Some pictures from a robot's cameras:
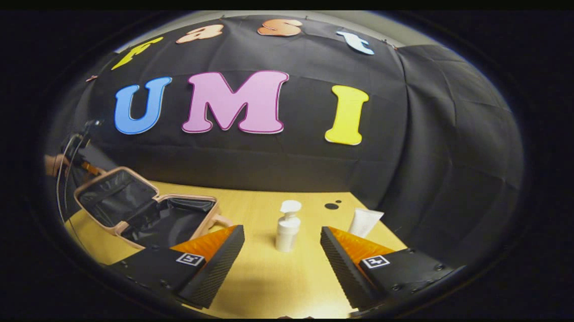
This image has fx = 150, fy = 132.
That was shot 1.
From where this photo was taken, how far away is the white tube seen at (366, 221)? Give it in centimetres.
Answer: 26.6
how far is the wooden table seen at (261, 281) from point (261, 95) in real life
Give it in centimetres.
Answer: 58.3
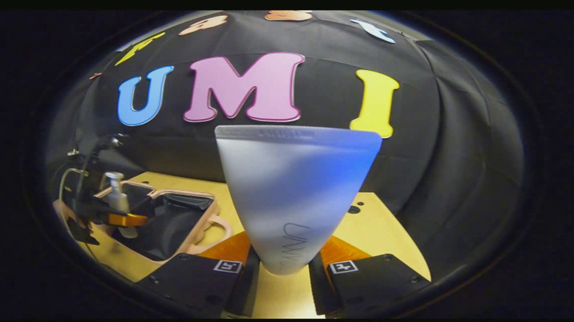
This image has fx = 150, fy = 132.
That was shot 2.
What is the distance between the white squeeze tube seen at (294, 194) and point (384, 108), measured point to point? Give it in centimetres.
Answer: 51.7
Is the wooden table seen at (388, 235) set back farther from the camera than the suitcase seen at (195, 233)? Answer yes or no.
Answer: Yes
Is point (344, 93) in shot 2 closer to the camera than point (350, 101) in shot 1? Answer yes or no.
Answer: Yes
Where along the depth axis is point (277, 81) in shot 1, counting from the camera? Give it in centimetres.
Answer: 45.6
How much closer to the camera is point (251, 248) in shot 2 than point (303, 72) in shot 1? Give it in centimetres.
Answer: 36.5
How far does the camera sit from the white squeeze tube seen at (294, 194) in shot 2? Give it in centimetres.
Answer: 5.4
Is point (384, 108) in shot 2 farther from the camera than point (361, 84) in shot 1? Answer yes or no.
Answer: No
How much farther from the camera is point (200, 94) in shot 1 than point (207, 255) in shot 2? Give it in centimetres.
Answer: 35.6
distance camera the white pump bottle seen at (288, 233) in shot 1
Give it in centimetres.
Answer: 27.3
